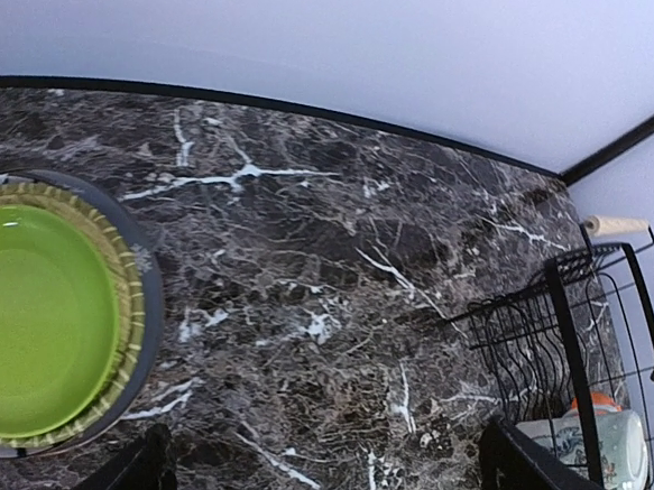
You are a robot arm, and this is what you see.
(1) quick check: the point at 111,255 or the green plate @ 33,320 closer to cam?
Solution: the green plate @ 33,320
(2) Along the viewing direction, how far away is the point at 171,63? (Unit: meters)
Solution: 0.345 metres
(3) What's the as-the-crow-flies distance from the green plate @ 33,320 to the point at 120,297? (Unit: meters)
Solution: 0.063 metres
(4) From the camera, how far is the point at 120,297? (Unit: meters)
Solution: 0.230 metres
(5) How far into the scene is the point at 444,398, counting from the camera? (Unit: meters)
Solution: 0.371 metres
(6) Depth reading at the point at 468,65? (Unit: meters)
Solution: 0.436 metres
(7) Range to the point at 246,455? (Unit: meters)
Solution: 0.261 metres
